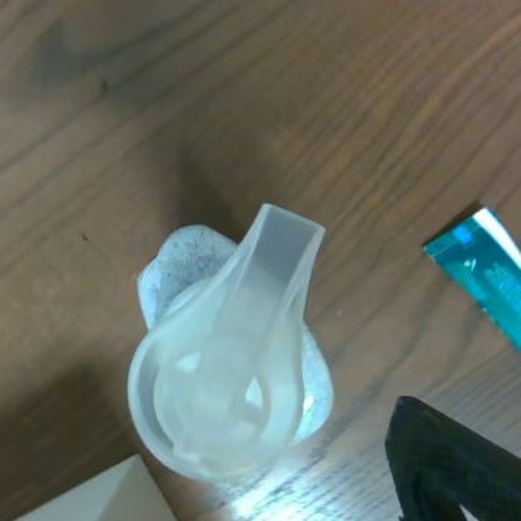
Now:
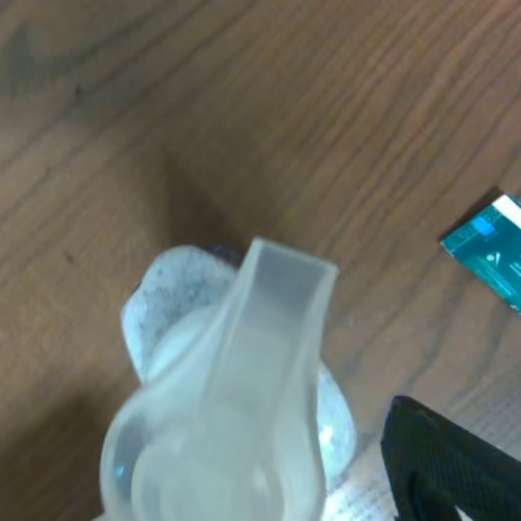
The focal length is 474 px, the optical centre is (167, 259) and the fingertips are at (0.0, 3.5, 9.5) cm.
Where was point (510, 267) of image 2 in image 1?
[484, 272]
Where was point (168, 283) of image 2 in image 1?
[181, 254]
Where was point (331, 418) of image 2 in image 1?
[312, 383]
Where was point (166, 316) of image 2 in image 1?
[178, 282]
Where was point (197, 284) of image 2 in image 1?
[207, 258]
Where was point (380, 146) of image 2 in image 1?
[377, 156]
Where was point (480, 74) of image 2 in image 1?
[472, 98]
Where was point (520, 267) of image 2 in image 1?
[493, 273]
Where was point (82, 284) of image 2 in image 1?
[94, 262]
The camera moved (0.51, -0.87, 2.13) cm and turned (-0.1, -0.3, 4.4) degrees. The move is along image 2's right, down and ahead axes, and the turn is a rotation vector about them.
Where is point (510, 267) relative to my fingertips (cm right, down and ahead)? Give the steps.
Same point in image 1: (484, 272)
Lens distortion: small
With the camera's turn undone = (484, 272) rotated by (0.1, 0.3, -4.4) degrees = (488, 247)
Shift in x = 488 - 510 = -22 px
Pixels from centre = 488 - 167 = 321 px
Depth = (focal length * move right - pixels from centre * move ahead) / shift = (474 * 0.51 - 321 * 2.13) / (-22) = (241.74 - 683.73) / (-22) = -441.99 / (-22) = 20.1 cm
Right of the camera ~ 14.7 cm
Down from the camera ~ 0.3 cm
Offset = (right, down, depth) - fingertips = (14.7, 0.3, 20.1) - (0.0, 3.5, 9.5) = (14.7, -3.2, 10.6) cm
Would the fingertips close on that exact spot? no
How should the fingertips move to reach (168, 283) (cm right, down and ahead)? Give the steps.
Same point in image 1: (181, 254)
Lens distortion: small
With the camera's turn undone = (181, 254) rotated by (0.1, 0.3, -4.4) degrees = (183, 252)
Shift in y = 252 - 283 = -31 px
Pixels from centre = 252 - 259 = -7 px
Depth = (focal length * move down - pixels from centre * move ahead) / shift = (474 * (-0.87) - (-7) * 2.13) / (-31) = (-412.38 - (-14.91)) / (-31) = -397.47 / (-31) = 12.8 cm
Right of the camera = (x - centre x) * depth / focal length = (168 - 167) * 12.8 / 474 = 0.0 cm
Down from the camera = (y - centre y) * depth / focal length = (283 - 259) * 12.8 / 474 = 0.6 cm
Offset = (right, down, depth) - fingertips = (0.0, 0.6, 12.8) - (0.0, 3.5, 9.5) = (0.0, -2.9, 3.3) cm
Would the fingertips close on that exact spot? no
